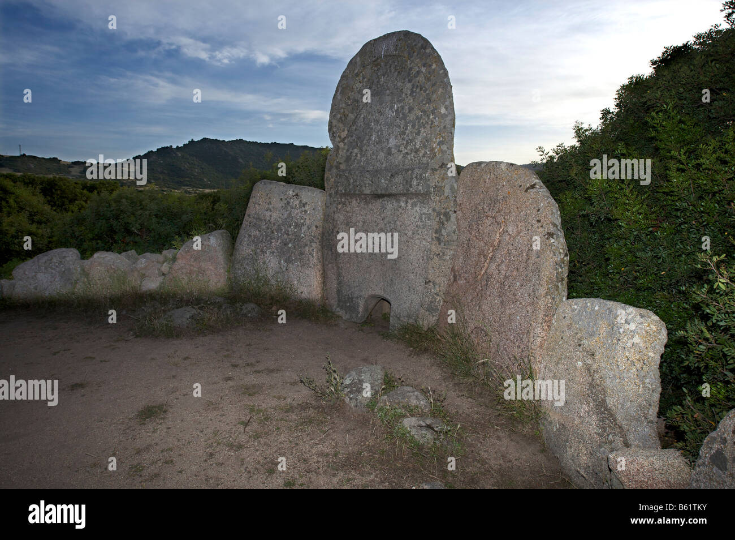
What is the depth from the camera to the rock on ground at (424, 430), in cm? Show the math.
Edges: (403, 427), (446, 427)
Actual span across the line of sight ≈ 35.8 cm
Apparent span = 446 − 403 = 43 px
Focal length ≈ 450 px
Depth = focal length × actual span ÷ apparent span = 450 × 35.8 ÷ 43 = 374.7 cm
